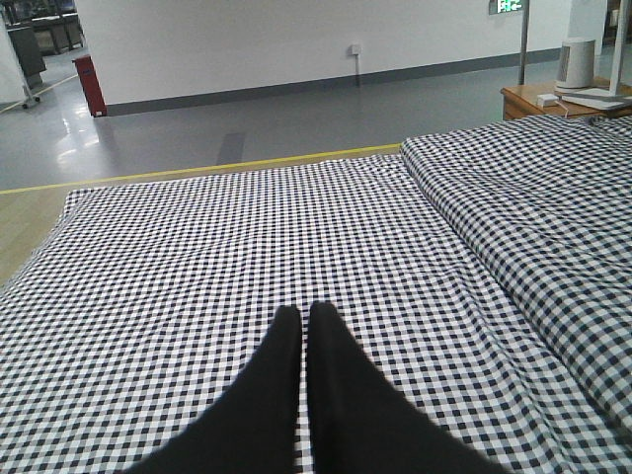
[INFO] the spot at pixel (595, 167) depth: 1044 millimetres
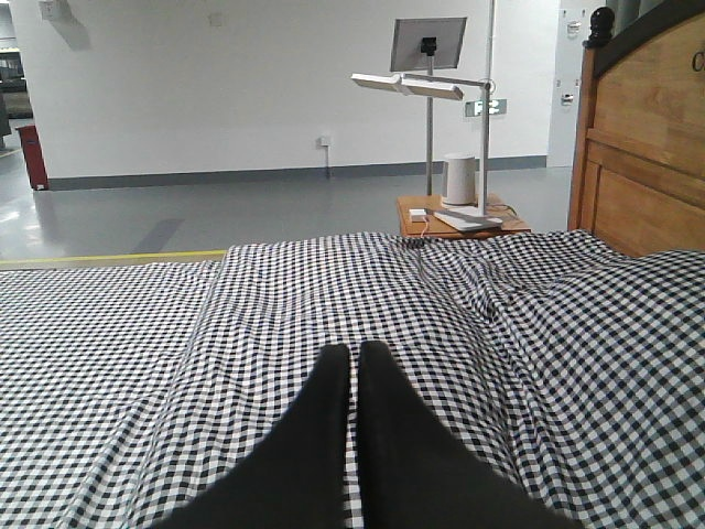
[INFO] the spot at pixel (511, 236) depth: 1531 millimetres
